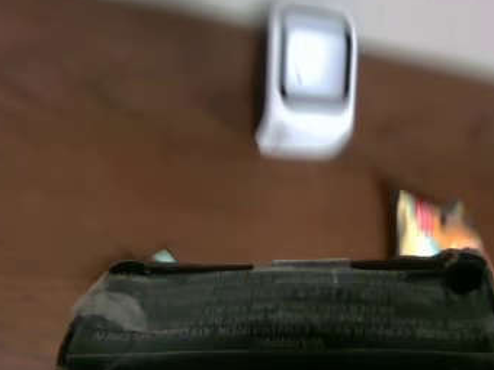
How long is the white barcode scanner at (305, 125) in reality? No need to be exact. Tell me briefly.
Estimated 15 cm.

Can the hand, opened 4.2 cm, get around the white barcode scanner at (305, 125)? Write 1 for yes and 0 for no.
0

